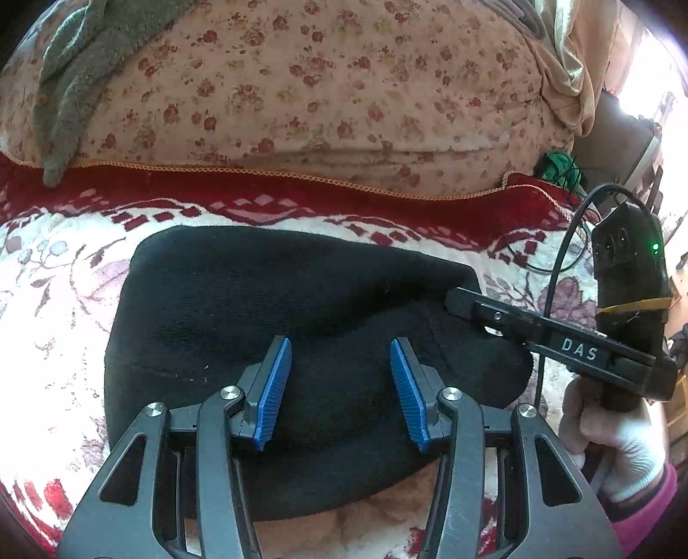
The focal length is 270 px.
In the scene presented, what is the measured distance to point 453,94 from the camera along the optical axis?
38.3 cm

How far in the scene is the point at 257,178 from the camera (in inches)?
13.01

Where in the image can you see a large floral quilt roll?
[322,95]

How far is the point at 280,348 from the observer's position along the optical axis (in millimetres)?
106

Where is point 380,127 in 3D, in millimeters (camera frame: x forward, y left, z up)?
(354, -62, 237)

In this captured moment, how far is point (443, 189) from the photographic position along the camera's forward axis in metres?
0.429

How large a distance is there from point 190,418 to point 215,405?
11 mm

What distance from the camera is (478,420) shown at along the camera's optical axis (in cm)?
6.3

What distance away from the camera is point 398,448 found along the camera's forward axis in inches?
3.82

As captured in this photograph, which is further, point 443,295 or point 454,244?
point 454,244

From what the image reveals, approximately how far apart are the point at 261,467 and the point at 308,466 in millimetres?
19

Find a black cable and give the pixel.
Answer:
(558, 266)

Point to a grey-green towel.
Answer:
(72,78)

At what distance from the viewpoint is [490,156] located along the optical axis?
1.379 feet

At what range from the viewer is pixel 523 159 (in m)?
0.448

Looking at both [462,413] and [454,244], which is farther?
[454,244]

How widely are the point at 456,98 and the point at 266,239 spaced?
0.491 metres

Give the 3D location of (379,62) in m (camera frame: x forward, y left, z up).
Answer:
(0.326, -0.064, 0.367)

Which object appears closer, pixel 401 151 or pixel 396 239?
pixel 396 239

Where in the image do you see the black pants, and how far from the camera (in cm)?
(266, 310), 12.3 cm

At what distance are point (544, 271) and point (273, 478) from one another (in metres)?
0.445
